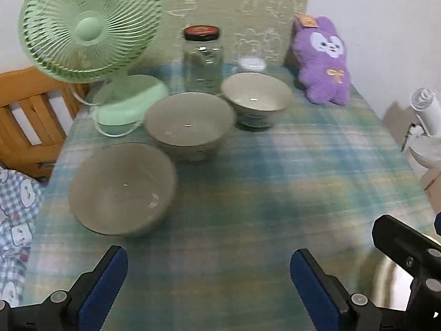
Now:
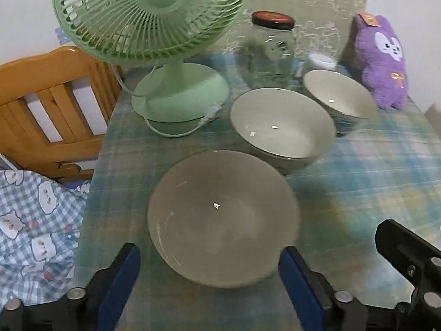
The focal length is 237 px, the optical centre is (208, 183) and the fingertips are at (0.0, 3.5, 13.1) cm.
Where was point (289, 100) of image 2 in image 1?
[198, 102]
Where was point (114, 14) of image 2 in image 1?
[60, 44]
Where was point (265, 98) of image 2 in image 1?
[177, 102]
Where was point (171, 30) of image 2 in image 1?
[101, 55]
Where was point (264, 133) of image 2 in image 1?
[178, 131]
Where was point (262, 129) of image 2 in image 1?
[176, 128]
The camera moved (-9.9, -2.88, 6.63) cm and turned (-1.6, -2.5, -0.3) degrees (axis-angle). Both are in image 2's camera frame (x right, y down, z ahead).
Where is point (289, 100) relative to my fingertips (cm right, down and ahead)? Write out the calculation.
Match in image 1: (198, 102)
Lens distortion: too large to triangulate
Estimated depth ≈ 28.6 cm
Right of the camera ≈ 10.8 cm
Down from the camera ≈ -11.0 cm
From the fingertips = (right, down, depth) − fingertips = (10.8, -11.0, 28.6) − (0.0, 3.5, 13.1) = (10.8, -14.5, 15.5) cm
Between the fingers? no
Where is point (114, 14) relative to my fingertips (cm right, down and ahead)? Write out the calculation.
Match in image 1: (60, 44)
Lens distortion: too large to triangulate
Estimated depth ≈ 17.4 cm
Right of the camera ≈ -9.1 cm
Down from the camera ≈ -16.6 cm
From the fingertips = (right, down, depth) − fingertips = (-9.1, -16.6, 17.4) − (0.0, 3.5, 13.1) = (-9.1, -20.1, 4.3) cm
Between the fingers? no
